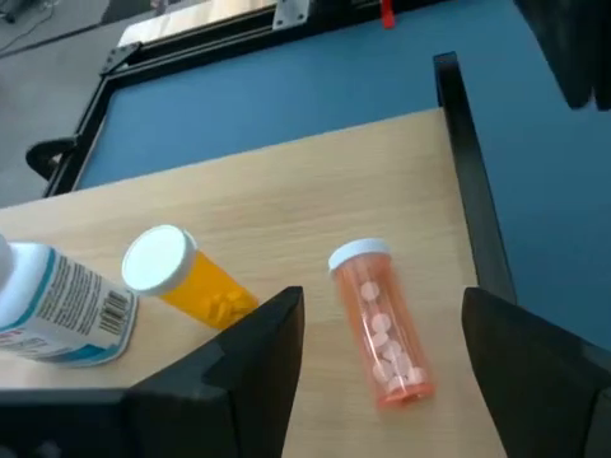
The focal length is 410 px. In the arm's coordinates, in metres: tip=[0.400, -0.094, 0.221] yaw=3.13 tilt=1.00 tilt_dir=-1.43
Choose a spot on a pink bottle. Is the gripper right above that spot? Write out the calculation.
Pink bottle: at (381, 333)
Spot straight below the gripper: (409, 365)
Gap right in the image ≈ -0.010 m
Gap up in the image ≈ 0.014 m
Image right, in the arm's axes = (cos(yaw), sin(yaw)) = (cos(3.13), sin(3.13)) = (-1.000, 0.012)
Image up, in the arm's axes = (-sin(yaw), cos(yaw)) = (-0.012, -1.000)
Move = gap right × image right + gap up × image up = -0.010 × (-1.000, 0.012) + 0.014 × (-0.012, -1.000) = (0.010, -0.014) m
Target = tip + move = (0.400, -0.094) + (0.010, -0.014) = (0.410, -0.108) m
Length of the move = √(0.010² + (-0.014)²) = 0.017 m
Lined up (within 0.02 m)? 0.017 < 0.02, so yes
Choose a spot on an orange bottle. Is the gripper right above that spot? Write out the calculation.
Orange bottle: at (185, 275)
Spot straight below the gripper: (409, 365)
Gap right in the image ≈ -0.067 m
Gap up in the image ≈ 0.021 m
Image right, in the arm's axes = (cos(yaw), sin(yaw)) = (cos(3.13), sin(3.13)) = (-1.000, 0.012)
Image up, in the arm's axes = (-sin(yaw), cos(yaw)) = (-0.012, -1.000)
Move = gap right × image right + gap up × image up = -0.067 × (-1.000, 0.012) + 0.021 × (-0.012, -1.000) = (0.067, -0.022) m
Target = tip + move = (0.400, -0.094) + (0.067, -0.022) = (0.467, -0.116) m
Length of the move = √(0.067² + (-0.022)²) = 0.071 m
Lined up (within 0.02 m)? 0.071 ≥ 0.02, so no
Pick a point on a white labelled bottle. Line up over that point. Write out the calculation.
White labelled bottle: at (24, 293)
Spot straight below the gripper: (409, 365)
Gap right in the image ≈ -0.135 m
Gap up in the image ≈ 0.023 m
Image right, in the arm's axes = (cos(yaw), sin(yaw)) = (cos(3.13), sin(3.13)) = (-1.000, 0.012)
Image up, in the arm's axes = (-sin(yaw), cos(yaw)) = (-0.012, -1.000)
Move = gap right × image right + gap up × image up = -0.135 × (-1.000, 0.012) + 0.023 × (-0.012, -1.000) = (0.135, -0.025) m
Target = tip + move = (0.400, -0.094) + (0.135, -0.025) = (0.535, -0.119) m
Length of the move = √(0.135² + (-0.025)²) = 0.137 m
Lined up before moving (within 0.02 m)? 0.137 ≥ 0.02, so no
